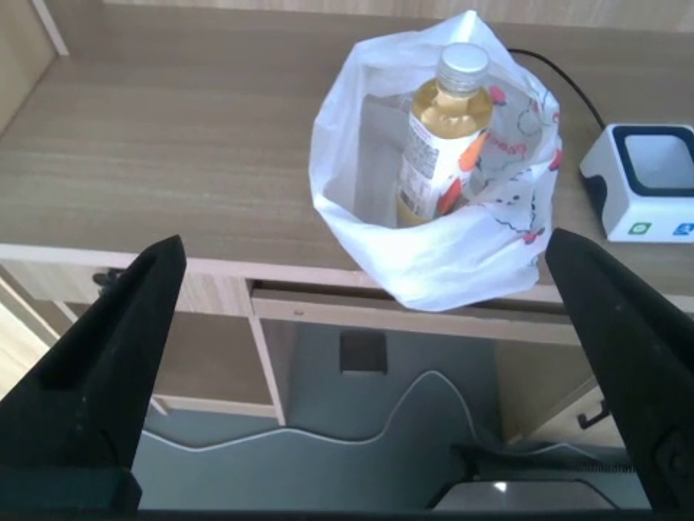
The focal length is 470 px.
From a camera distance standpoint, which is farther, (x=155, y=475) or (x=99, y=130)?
(x=155, y=475)

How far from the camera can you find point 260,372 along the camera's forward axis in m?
0.995

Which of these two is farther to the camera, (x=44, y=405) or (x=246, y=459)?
(x=246, y=459)

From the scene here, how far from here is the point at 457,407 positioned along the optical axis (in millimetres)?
1094

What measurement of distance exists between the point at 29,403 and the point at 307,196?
0.451 m

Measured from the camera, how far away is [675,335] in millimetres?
94

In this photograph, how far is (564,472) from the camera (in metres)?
1.063

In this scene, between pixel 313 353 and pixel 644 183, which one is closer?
pixel 644 183

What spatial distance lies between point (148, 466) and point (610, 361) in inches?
43.06

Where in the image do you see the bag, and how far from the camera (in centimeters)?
(450, 217), 40.5 centimeters

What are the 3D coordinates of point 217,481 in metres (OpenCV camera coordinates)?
(-0.271, 0.465, 0.984)

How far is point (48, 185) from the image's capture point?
19.74 inches

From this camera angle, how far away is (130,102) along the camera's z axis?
59.0 centimetres

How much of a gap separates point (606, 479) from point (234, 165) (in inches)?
41.34

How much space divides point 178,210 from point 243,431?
0.702 m

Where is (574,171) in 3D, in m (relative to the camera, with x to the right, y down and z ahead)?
(0.261, -0.101, 0.565)

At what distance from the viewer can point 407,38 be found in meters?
0.511

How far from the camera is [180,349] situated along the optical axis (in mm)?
1012
